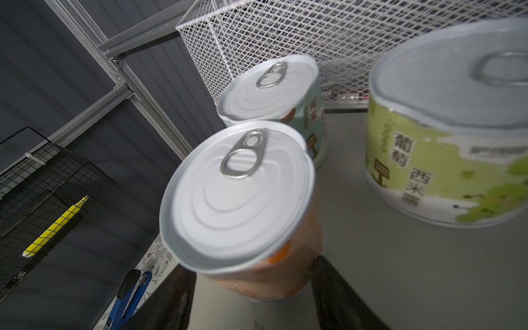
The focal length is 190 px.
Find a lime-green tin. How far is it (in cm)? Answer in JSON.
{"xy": [445, 159], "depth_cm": 7.1}
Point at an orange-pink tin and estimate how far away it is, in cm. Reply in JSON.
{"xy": [237, 200], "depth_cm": 7.8}
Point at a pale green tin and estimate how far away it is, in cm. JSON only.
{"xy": [268, 88], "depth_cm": 13.0}
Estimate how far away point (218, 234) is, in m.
0.070
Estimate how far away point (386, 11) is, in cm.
12.2
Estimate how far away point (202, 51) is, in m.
0.215
